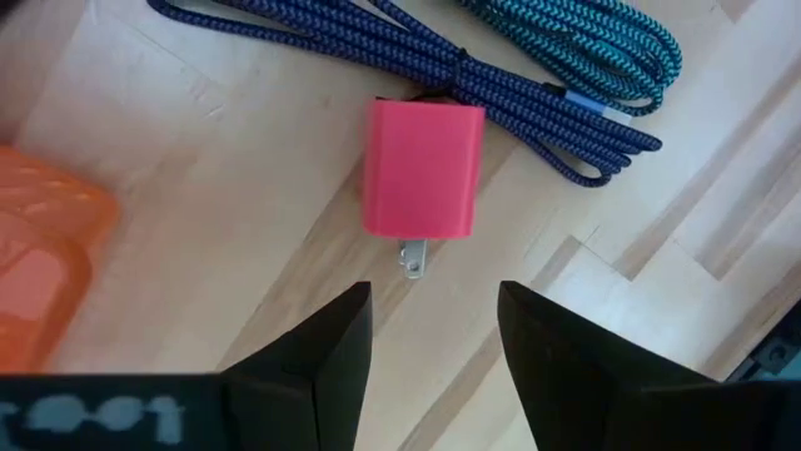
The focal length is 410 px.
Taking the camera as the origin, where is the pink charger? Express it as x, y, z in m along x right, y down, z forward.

(0.006, -0.024, 0.114)

